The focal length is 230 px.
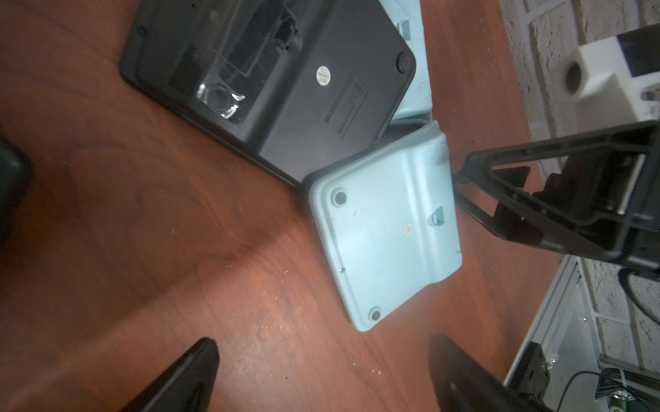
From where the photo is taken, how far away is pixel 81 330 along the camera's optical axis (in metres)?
0.109

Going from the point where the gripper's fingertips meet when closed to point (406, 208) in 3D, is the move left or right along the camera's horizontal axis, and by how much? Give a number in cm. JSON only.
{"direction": "right", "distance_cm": 5.8}

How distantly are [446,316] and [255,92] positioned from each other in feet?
0.864

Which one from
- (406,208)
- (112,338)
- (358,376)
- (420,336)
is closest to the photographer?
(112,338)

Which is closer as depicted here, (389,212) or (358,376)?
(389,212)

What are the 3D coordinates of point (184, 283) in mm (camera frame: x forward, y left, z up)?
(130, 79, -37)

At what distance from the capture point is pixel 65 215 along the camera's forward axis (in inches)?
4.23

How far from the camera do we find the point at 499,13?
0.313 m

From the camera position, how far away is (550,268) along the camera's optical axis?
0.390 m

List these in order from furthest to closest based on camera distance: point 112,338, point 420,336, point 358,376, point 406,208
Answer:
1. point 420,336
2. point 358,376
3. point 406,208
4. point 112,338

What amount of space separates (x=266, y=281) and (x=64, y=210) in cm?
10.4

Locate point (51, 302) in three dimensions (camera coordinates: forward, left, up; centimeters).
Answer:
(10.5, 12.5, -3.8)

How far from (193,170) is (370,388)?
8.12 inches

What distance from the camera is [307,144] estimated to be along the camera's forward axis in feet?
0.447

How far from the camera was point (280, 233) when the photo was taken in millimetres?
158

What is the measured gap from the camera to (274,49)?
115 millimetres

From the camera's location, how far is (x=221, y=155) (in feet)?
0.459

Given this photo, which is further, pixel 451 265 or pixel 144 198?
pixel 451 265

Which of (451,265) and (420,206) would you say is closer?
(420,206)

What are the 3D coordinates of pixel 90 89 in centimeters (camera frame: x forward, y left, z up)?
(11.2, 11.4, 5.6)

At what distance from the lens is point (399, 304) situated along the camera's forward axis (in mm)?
182

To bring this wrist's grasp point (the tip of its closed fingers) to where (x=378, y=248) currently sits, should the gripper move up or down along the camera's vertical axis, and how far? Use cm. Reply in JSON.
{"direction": "up", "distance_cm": 2.7}

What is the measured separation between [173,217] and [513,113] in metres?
0.429

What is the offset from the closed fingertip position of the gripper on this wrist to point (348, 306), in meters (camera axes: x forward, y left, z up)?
(0.069, -0.017, -0.012)

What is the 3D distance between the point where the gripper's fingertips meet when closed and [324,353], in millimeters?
91

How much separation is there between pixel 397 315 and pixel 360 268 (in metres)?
0.083

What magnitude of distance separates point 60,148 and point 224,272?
93 mm
